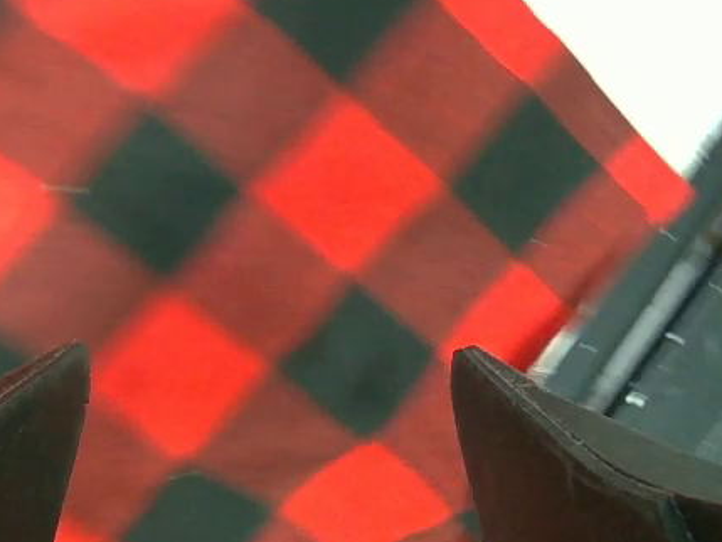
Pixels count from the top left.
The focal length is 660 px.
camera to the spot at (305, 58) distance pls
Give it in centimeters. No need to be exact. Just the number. 18
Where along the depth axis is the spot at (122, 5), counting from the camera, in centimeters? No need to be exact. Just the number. 16
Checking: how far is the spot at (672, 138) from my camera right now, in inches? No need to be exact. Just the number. 9
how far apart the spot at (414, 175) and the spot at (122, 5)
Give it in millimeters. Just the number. 93
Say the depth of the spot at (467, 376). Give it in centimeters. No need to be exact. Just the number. 14
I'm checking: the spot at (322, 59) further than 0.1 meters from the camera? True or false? true
